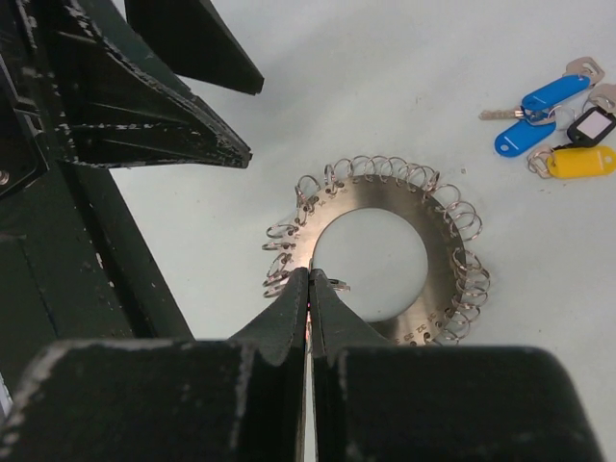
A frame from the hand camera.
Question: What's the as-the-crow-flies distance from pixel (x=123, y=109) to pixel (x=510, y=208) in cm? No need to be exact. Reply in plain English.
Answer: The estimated distance from pixel (x=510, y=208) to pixel (x=123, y=109) is 26 centimeters.

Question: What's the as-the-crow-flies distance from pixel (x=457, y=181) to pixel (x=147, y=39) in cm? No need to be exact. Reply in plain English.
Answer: The estimated distance from pixel (x=147, y=39) to pixel (x=457, y=181) is 23 centimeters.

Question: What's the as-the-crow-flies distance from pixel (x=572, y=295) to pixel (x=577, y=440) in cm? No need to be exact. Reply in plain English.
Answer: The estimated distance from pixel (x=577, y=440) to pixel (x=572, y=295) is 28 centimeters.

